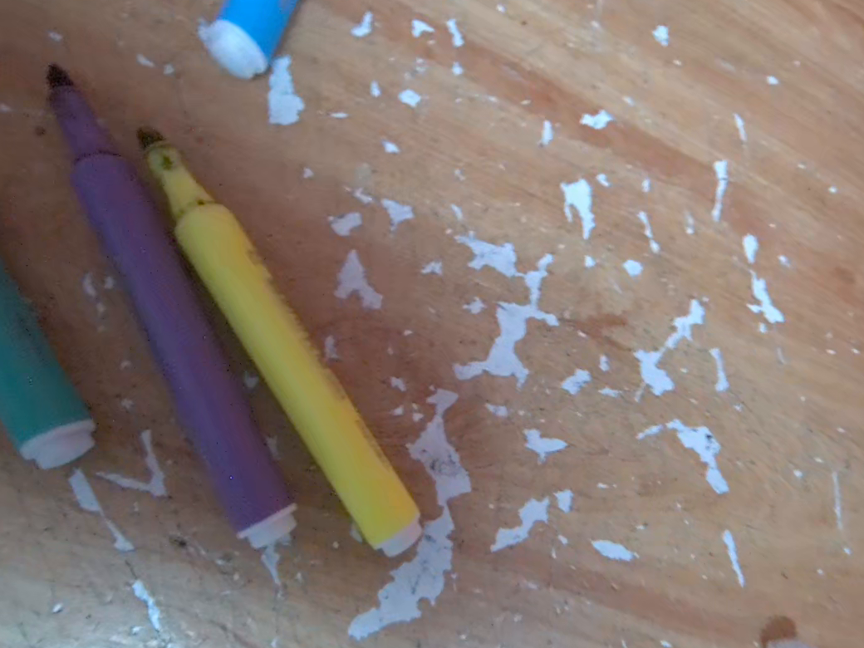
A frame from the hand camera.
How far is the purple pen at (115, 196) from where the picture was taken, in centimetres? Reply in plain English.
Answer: The estimated depth of the purple pen at (115, 196) from the camera is 13.8 cm.
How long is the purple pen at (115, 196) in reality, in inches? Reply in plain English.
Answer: The physical length of the purple pen at (115, 196) comes to roughly 4.9 in.
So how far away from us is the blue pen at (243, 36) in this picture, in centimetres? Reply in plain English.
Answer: The distance between the lens and the blue pen at (243, 36) is 15.1 cm.
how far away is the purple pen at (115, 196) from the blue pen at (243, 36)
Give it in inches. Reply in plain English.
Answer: The direct distance between the blue pen at (243, 36) and the purple pen at (115, 196) works out to 2.1 in.
